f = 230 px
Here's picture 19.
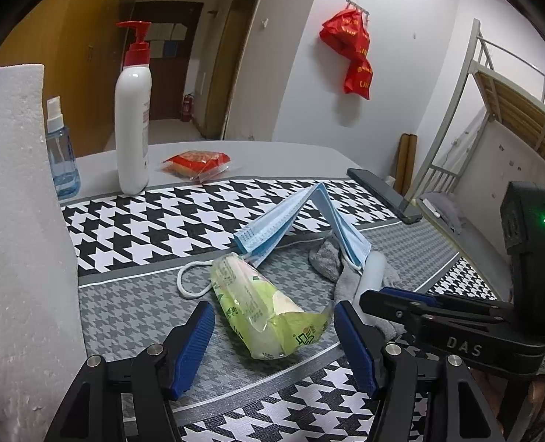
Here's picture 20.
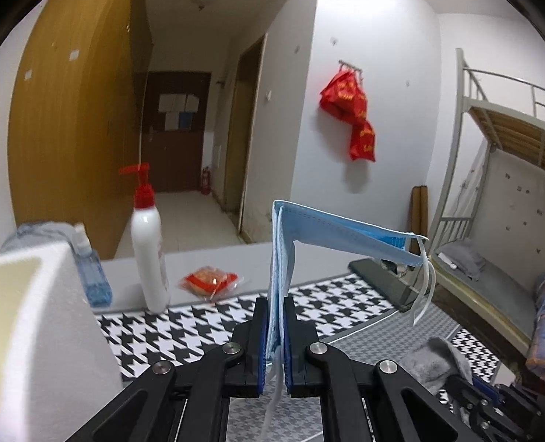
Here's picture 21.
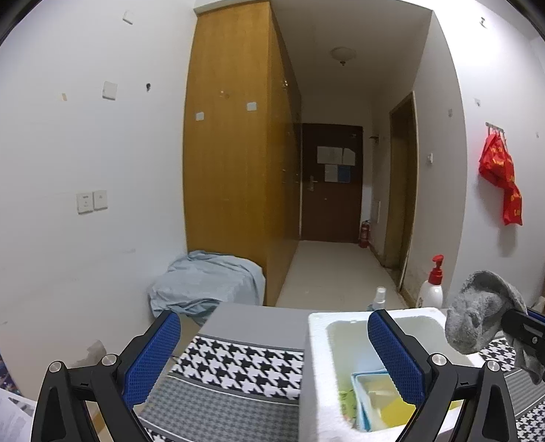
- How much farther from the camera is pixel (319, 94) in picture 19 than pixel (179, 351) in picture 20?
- 1.008 meters
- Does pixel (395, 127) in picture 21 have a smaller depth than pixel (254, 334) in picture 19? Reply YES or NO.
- NO
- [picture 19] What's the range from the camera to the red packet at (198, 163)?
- ~0.276 meters
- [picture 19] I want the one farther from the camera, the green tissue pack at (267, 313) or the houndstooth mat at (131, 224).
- The houndstooth mat
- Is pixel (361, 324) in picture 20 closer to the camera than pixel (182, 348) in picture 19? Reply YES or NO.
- NO
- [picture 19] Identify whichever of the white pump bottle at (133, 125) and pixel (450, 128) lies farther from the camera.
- Pixel (450, 128)
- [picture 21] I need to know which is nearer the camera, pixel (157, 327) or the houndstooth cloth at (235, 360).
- Pixel (157, 327)
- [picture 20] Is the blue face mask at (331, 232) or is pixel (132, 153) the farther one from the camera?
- Pixel (132, 153)
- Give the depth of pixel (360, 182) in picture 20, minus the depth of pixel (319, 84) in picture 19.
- 0.390 meters
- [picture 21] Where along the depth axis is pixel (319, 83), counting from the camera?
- ~3.016 meters
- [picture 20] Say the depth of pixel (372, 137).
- ~1.341 meters
